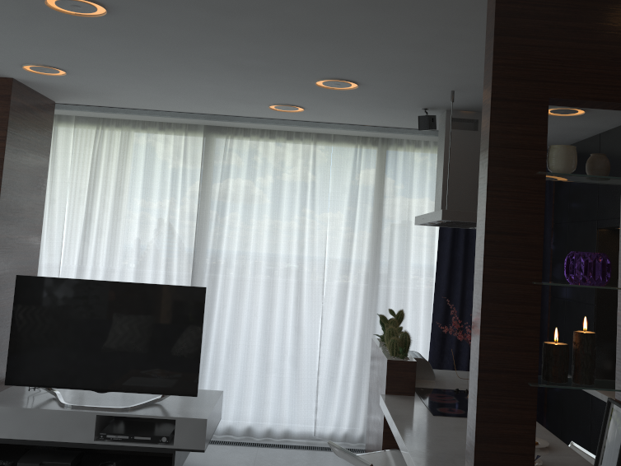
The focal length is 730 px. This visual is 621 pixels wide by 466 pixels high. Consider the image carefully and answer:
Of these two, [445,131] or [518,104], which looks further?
[445,131]

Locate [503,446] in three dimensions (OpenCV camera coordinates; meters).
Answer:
(0.56, 0.61, 2.13)

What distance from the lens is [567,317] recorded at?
5.64 metres

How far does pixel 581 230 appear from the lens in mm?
5403

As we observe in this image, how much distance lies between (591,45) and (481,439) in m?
1.22

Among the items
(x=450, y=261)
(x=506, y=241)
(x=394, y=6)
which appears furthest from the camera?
(x=450, y=261)

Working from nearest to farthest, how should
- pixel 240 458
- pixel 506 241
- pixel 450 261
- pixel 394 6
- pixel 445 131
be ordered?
pixel 506 241
pixel 394 6
pixel 445 131
pixel 240 458
pixel 450 261

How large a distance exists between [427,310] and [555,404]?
4.05 ft

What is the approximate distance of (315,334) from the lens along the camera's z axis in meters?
6.14

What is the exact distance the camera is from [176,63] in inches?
156

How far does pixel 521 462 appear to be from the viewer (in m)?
2.13

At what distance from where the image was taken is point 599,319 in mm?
5107

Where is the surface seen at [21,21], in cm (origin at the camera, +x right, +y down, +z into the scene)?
(-134, -98, 336)

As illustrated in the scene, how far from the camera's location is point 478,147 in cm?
469

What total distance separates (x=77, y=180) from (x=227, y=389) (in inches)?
84.6

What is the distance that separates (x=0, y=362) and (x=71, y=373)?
0.53 meters

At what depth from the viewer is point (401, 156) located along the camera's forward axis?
6205 millimetres

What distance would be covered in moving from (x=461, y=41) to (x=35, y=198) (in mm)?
3432

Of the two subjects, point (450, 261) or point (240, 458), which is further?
point (450, 261)

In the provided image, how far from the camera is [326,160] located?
20.2ft

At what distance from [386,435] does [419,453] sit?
124cm

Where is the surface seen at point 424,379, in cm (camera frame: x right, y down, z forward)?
(77, 98, 494)
